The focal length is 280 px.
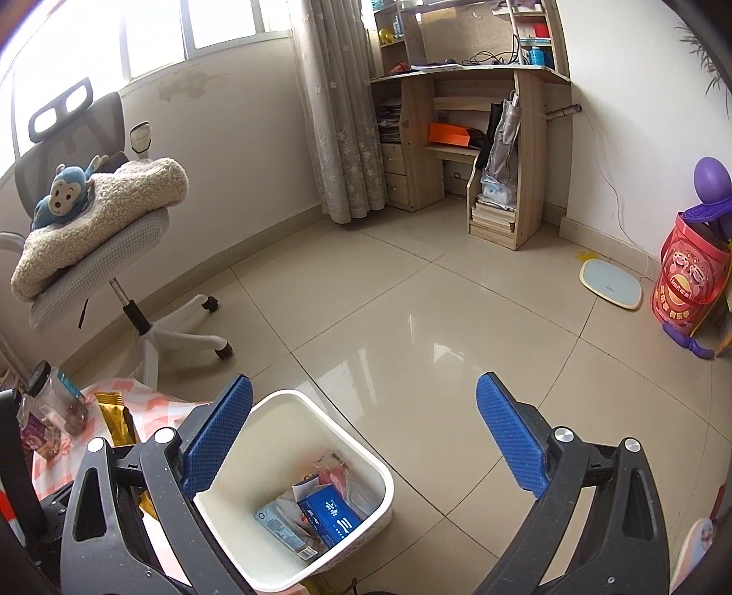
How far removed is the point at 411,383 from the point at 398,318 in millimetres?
234

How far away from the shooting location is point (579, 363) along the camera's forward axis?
57.2 cm

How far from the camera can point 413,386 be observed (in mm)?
650

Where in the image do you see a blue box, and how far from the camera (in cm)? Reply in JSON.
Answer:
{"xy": [332, 515], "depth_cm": 35.0}

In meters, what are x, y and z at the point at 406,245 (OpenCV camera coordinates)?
(0.168, -0.228, 1.163)

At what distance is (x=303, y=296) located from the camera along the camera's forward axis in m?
1.001

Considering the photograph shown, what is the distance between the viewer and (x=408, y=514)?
1.359 ft

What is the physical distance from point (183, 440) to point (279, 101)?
4.858 ft

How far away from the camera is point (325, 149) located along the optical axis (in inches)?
43.19

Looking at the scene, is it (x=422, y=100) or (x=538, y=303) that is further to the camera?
(x=422, y=100)

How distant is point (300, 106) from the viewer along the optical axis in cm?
115.5

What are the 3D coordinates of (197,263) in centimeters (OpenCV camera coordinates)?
(-82.6, -17.5, 120.5)

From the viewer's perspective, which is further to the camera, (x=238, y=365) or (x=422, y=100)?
(x=422, y=100)

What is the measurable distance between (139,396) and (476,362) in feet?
2.622

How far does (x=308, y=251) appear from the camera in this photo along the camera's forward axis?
1.255m

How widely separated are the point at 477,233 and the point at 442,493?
39.57 inches

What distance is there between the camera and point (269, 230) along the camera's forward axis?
4.468 ft
